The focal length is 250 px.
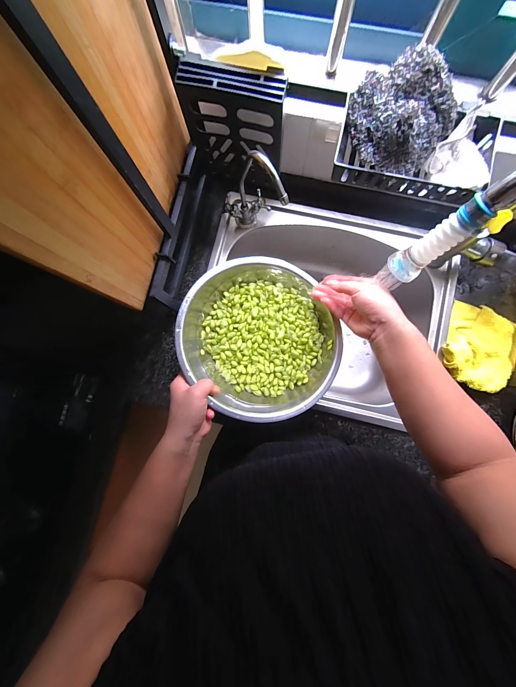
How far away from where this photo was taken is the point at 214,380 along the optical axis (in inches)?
16.74

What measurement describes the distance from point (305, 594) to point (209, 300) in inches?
15.05

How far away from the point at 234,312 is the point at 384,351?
24.0 centimetres

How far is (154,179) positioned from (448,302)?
1.834 feet

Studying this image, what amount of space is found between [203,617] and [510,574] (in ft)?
0.71

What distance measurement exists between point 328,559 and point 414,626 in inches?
2.33

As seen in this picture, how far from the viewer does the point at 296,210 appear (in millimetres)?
524

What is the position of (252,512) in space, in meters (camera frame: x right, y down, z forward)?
(-0.005, 0.153, 0.231)

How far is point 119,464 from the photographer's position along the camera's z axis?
23.45 inches

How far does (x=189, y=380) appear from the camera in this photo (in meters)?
0.37

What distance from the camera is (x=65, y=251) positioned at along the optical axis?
245 millimetres

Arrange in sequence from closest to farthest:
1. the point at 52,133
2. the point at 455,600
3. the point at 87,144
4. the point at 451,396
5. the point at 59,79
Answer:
the point at 455,600 < the point at 59,79 < the point at 52,133 < the point at 87,144 < the point at 451,396

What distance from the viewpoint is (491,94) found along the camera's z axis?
349 millimetres

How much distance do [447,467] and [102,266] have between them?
1.536ft

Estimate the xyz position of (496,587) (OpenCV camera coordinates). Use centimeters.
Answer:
(15.6, 15.9, 16.5)

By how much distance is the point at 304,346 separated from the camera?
43.5cm

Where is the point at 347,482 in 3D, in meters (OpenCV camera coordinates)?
(0.086, 0.134, 0.245)

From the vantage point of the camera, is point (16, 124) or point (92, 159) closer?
point (16, 124)

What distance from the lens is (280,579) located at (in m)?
0.19

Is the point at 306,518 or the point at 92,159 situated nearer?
the point at 306,518

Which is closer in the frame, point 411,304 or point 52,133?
point 52,133

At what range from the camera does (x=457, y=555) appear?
0.18 meters

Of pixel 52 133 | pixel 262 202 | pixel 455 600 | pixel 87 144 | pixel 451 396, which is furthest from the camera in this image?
pixel 262 202
